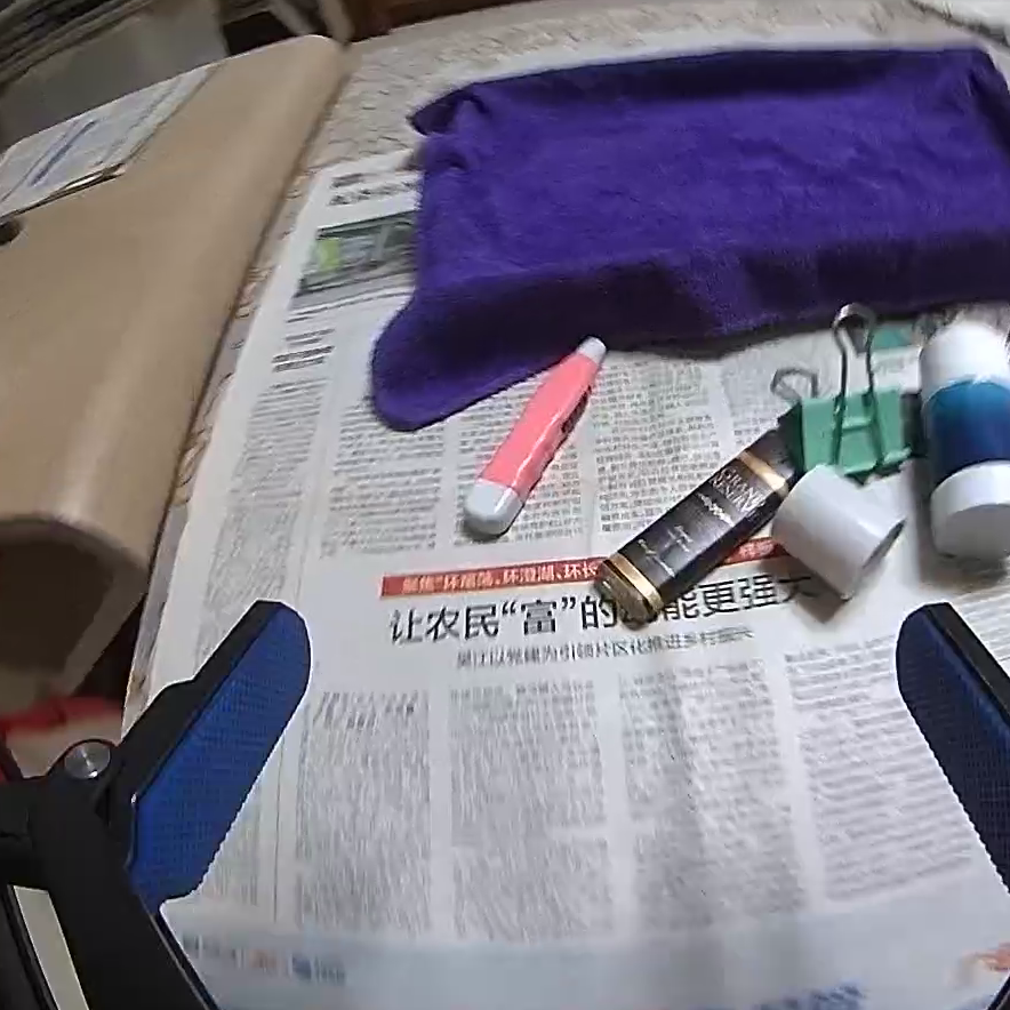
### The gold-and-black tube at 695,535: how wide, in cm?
About 2.4 cm.

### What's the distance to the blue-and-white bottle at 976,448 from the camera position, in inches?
About 7.6 in.

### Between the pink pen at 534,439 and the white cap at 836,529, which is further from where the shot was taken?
The pink pen.

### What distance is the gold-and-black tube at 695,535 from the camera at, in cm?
About 21.1 cm.

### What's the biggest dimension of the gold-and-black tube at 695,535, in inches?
About 3.0 in.

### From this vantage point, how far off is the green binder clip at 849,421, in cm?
About 22.3 cm.

